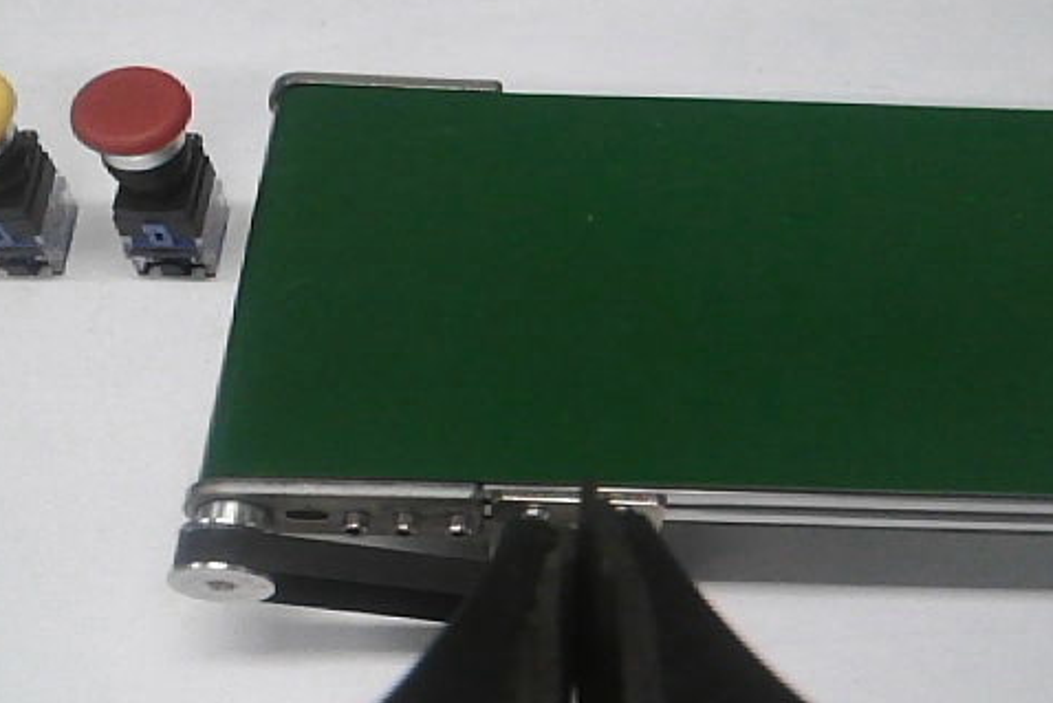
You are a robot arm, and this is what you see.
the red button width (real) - 1.5 inches
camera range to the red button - 14.2 inches
